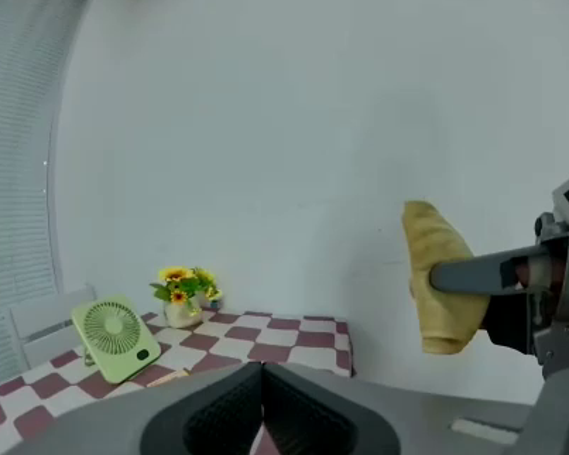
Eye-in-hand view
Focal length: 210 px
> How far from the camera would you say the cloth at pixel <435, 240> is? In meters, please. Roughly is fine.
The camera is 0.18 m from the cloth at pixel <435, 240>.
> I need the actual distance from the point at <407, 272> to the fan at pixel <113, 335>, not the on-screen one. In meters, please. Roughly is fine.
My estimate is 0.67 m.
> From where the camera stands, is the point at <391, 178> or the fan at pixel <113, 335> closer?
The fan at pixel <113, 335> sits closer.
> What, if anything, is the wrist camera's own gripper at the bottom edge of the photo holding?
The gripper at the bottom edge doesn't appear to be holding anything.
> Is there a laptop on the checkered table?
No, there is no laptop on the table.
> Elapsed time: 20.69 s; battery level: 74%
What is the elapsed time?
The elapsed time is 20.69 s.
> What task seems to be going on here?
A robot arm on the right seems to be handling a yellow cloth, perhaps to wipe or tidy the table.
